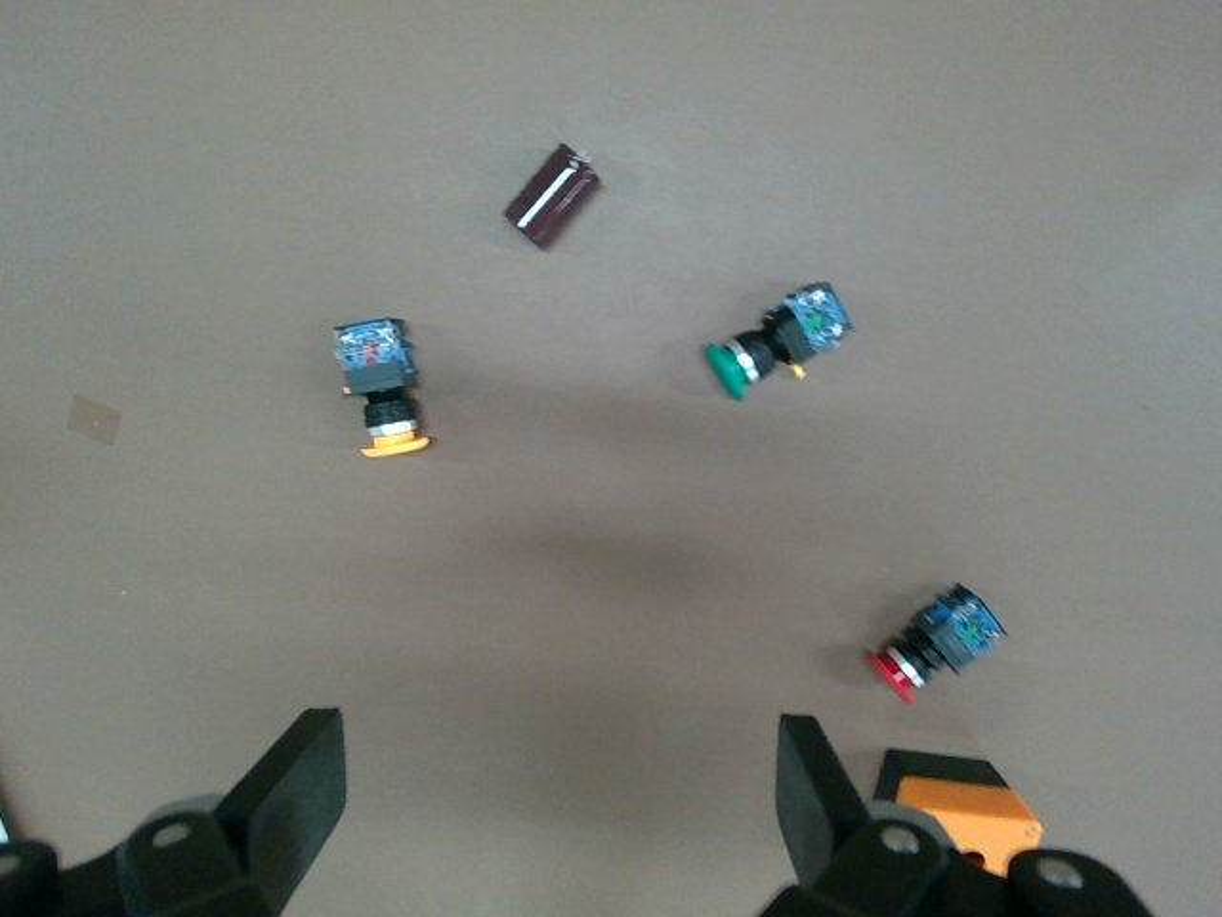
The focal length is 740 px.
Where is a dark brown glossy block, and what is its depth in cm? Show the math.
Pixel: (541, 211)
Edges: (523, 232), (586, 155)
Apparent size = sqrt((586 - 523)^2 + (232 - 155)^2) = 99 px
Real size ≈ 5.4 cm
Depth = focal length * real size / apparent size = 740 * 5.4 / 99 = 40.4 cm
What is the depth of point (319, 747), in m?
0.137
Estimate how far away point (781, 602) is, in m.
0.486
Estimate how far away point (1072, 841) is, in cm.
52.7
